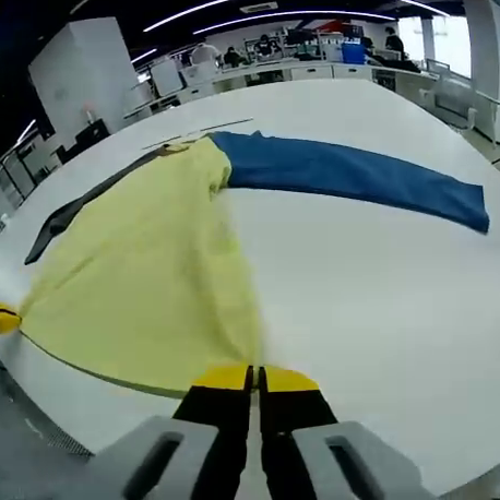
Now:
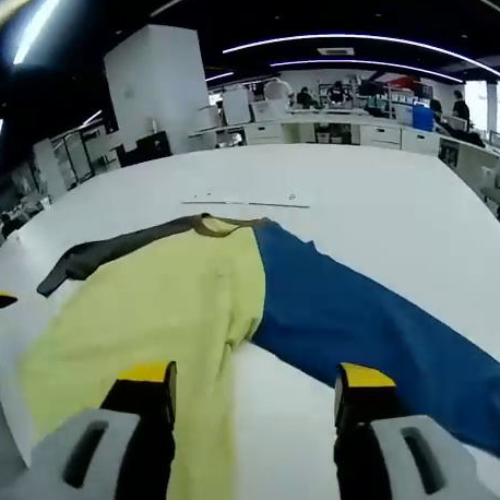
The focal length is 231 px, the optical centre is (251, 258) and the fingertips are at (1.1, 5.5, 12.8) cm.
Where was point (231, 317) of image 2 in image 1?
[208, 175]
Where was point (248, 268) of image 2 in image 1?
[212, 154]
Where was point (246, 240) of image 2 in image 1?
[204, 143]
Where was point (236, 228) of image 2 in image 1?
[194, 142]
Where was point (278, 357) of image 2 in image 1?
[253, 188]
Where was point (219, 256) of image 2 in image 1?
[186, 158]
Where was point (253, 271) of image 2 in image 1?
[217, 154]
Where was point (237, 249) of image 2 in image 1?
[199, 149]
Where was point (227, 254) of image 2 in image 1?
[193, 154]
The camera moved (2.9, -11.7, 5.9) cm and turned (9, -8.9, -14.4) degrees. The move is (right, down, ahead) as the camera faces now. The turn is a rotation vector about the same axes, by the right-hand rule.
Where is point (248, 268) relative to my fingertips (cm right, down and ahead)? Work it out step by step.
Match in image 1: (212, 154)
Lens distortion: too large to triangulate
Depth by eye ≈ 27.2 cm
Right of the camera = (x − centre x) × depth / focal length = (248 − 251) × 27.2 / 231 = -0.4 cm
Down from the camera = (y − centre y) × depth / focal length = (268 − 258) × 27.2 / 231 = 1.2 cm
From the fingertips = (right, down, depth) − fingertips = (-0.4, 1.2, 27.2) − (1.1, 5.5, 12.8) = (-1.5, -4.3, 14.4) cm
Between the fingers? no
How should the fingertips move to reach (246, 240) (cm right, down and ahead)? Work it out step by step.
Match in image 1: (204, 143)
Lens distortion: too large to triangulate
Depth by eye ≈ 31.9 cm
Right of the camera = (x − centre x) × depth / focal length = (246 − 251) × 31.9 / 231 = -0.7 cm
Down from the camera = (y − centre y) × depth / focal length = (240 − 258) × 31.9 / 231 = -2.5 cm
From the fingertips = (right, down, depth) − fingertips = (-0.7, -2.5, 31.9) − (1.1, 5.5, 12.8) = (-1.8, -8.0, 19.1) cm
Between the fingers? no
